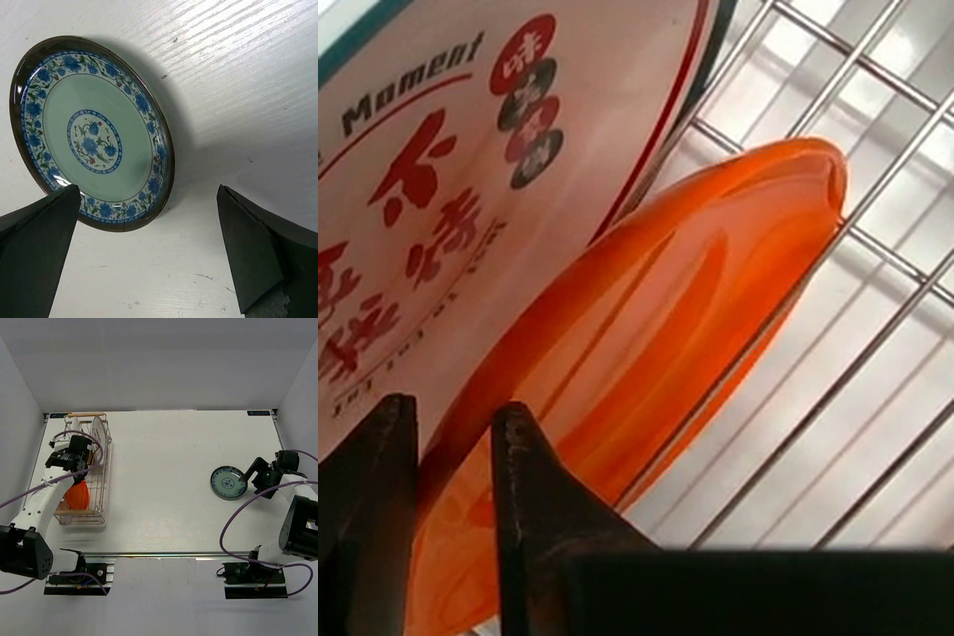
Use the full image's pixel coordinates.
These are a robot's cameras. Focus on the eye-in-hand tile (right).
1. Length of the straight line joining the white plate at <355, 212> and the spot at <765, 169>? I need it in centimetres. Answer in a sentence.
The distance separating the white plate at <355, 212> and the spot at <765, 169> is roughly 8.2 centimetres.
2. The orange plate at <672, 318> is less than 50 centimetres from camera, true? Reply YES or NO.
YES
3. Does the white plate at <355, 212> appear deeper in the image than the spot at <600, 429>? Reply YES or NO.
NO
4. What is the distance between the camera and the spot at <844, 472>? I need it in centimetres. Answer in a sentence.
From where the picture was taken, the spot at <844, 472> is about 28.3 centimetres away.
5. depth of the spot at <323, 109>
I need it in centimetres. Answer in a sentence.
The distance between the lens and the spot at <323, 109> is 11.5 centimetres.
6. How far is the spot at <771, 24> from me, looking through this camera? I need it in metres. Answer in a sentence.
The spot at <771, 24> appears at a camera distance of 0.263 metres.
